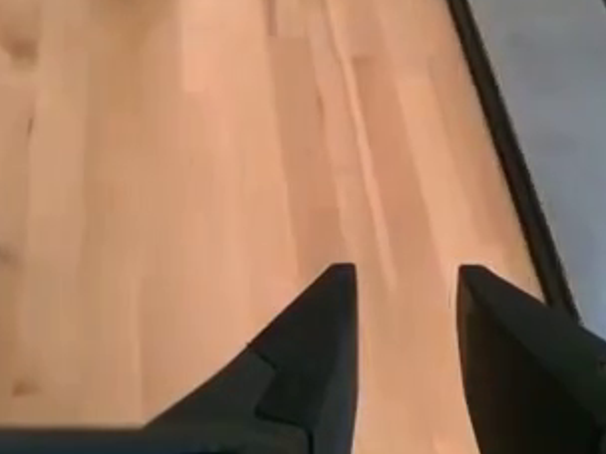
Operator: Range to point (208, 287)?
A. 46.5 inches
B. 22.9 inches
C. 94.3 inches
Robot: B
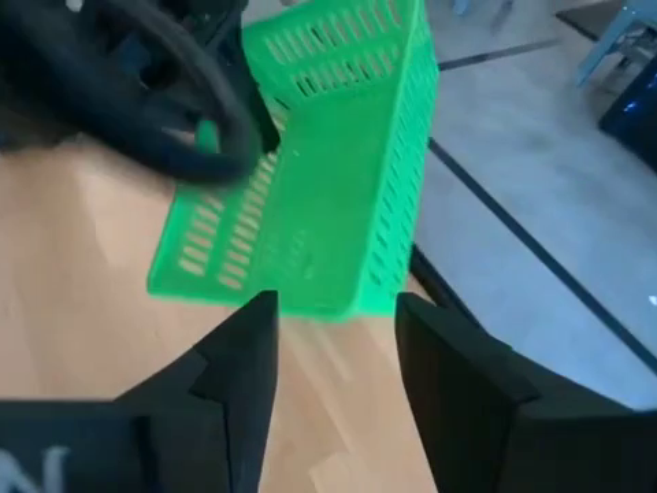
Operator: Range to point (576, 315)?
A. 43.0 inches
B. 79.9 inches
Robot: B
